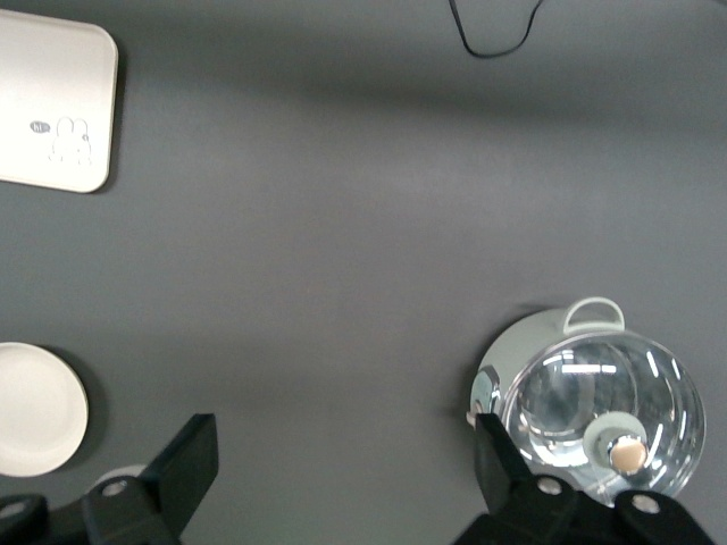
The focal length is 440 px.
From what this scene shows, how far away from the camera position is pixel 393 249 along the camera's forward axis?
0.626m

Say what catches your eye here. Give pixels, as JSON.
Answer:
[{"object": "glass lid", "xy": [591, 414]}]

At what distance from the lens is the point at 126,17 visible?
590mm

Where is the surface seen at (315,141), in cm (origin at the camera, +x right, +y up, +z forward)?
(-7.1, 18.4, 60.9)

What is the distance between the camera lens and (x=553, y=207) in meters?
0.618

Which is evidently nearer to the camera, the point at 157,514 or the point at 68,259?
the point at 157,514

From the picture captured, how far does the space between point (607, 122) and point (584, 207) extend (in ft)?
0.394

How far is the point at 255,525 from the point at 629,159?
775 mm

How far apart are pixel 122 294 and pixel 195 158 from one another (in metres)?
0.225

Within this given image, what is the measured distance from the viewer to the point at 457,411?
0.654 m

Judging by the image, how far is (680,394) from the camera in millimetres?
534

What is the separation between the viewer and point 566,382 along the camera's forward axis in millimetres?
606

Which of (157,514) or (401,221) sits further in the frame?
(401,221)

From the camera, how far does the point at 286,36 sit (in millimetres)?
593

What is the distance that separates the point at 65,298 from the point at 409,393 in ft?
1.715

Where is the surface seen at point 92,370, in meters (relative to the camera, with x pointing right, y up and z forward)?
(-0.407, -0.144, 0.648)

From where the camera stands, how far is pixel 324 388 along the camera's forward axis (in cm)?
65.0
